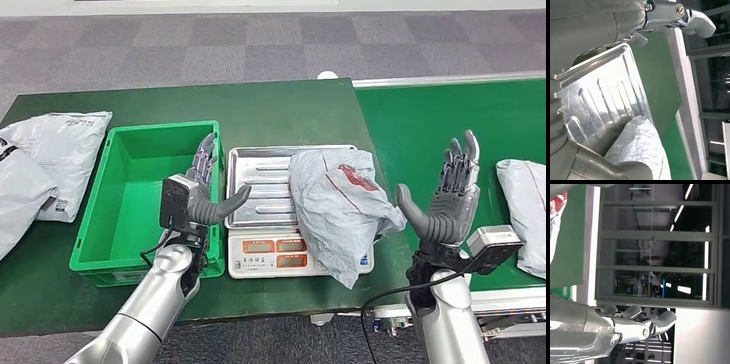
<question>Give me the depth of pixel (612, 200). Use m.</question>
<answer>2.88 m</answer>
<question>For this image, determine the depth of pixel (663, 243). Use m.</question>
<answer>2.73 m</answer>
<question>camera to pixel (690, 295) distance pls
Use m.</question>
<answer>2.56 m</answer>
